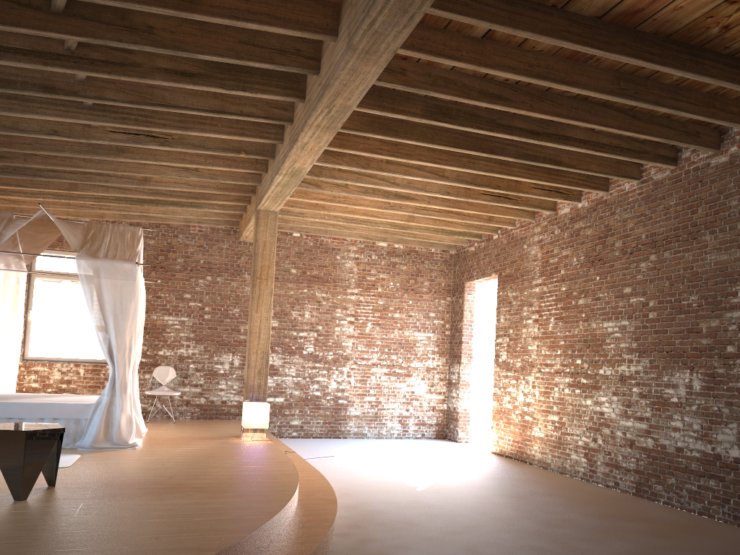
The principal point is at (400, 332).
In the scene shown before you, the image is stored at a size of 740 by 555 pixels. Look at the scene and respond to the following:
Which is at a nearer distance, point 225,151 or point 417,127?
point 417,127

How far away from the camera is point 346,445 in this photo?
10.7 metres

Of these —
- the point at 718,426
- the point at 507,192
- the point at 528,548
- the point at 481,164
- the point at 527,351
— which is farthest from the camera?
the point at 527,351

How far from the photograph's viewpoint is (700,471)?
6456mm

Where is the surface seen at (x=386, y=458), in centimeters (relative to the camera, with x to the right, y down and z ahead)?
(-22, 186, 942)

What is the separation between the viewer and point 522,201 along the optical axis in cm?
906

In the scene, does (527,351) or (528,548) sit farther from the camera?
(527,351)

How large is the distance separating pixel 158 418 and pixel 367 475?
457 centimetres

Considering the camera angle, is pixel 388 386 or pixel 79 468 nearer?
pixel 79 468

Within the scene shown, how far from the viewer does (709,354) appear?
645 centimetres

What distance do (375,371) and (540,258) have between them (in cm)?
397

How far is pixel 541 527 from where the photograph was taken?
222 inches

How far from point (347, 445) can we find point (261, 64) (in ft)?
23.1

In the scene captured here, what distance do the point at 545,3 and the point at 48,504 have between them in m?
4.86

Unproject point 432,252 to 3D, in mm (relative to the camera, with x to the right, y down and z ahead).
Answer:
(594, -1563, 12443)

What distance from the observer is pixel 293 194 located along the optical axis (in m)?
9.13

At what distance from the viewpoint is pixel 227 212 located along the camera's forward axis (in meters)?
9.99

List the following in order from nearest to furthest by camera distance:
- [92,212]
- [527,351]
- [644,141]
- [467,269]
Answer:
1. [644,141]
2. [527,351]
3. [92,212]
4. [467,269]

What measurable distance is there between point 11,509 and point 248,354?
4537 mm

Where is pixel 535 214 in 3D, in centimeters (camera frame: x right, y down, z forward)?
(205, -180, 977)

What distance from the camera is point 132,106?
5757mm

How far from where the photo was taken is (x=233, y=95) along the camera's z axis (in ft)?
19.7

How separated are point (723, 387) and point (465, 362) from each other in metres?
6.04
